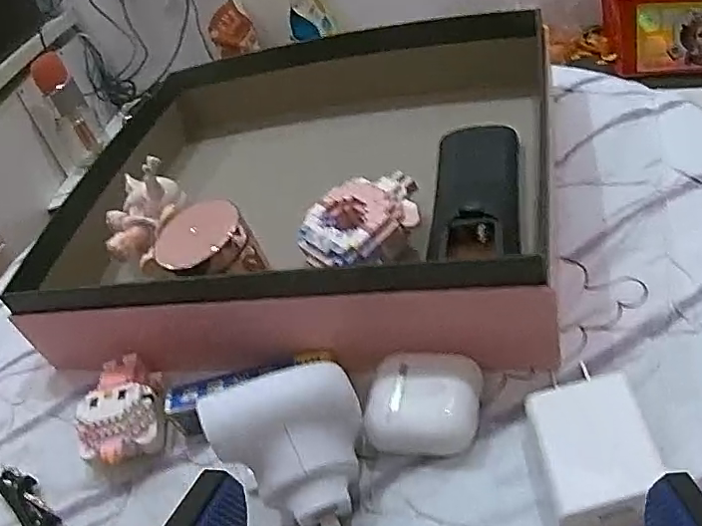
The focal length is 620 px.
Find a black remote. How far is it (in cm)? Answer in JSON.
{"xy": [477, 192], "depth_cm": 30.0}
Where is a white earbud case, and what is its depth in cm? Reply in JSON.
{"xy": [425, 406], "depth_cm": 22.3}
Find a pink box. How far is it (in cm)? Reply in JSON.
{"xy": [295, 327], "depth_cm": 24.7}
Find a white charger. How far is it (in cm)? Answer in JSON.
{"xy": [594, 446], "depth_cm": 19.7}
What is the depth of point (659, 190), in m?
0.301
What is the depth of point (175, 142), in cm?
42.3
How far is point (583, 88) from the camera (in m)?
0.382
